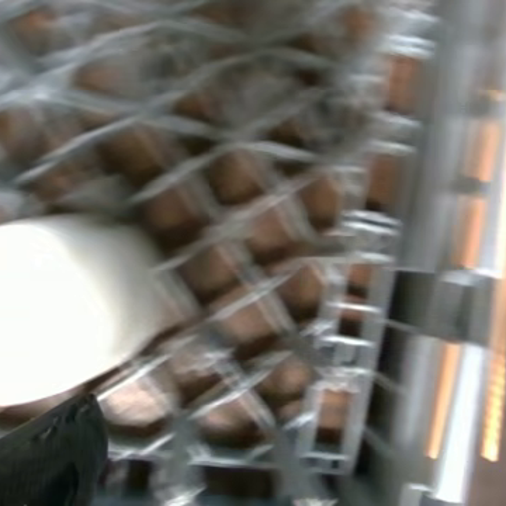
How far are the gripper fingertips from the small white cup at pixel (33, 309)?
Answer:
10.1 cm
